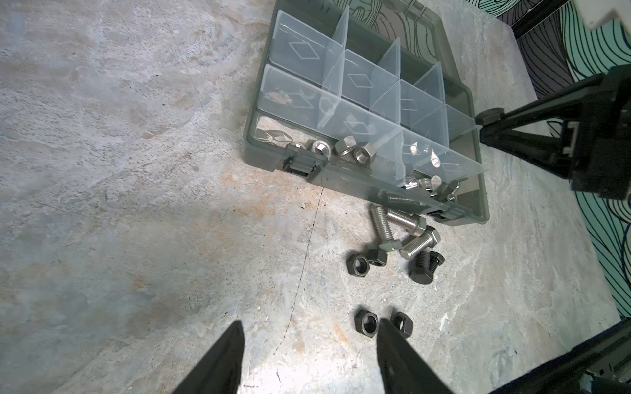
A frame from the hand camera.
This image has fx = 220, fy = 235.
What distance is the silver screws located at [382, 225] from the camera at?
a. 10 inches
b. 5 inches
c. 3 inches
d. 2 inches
a. 10 inches
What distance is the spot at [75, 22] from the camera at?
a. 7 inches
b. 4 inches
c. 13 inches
a. 7 inches
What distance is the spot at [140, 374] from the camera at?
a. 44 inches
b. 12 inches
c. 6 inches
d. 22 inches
c. 6 inches
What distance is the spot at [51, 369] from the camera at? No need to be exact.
5 inches
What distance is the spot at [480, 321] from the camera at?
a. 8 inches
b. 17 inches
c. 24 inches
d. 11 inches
d. 11 inches
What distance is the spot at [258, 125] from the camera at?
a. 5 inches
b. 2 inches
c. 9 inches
c. 9 inches
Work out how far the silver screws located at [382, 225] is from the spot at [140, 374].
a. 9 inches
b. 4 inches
a. 9 inches
